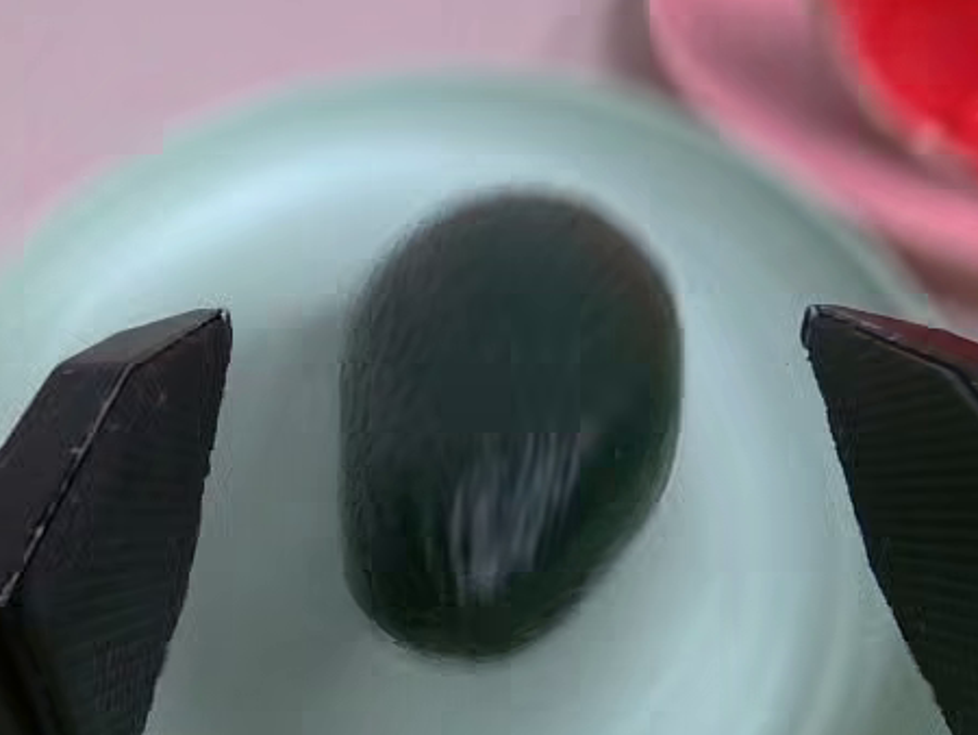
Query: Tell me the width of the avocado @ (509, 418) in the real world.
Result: 51 millimeters, roughly.
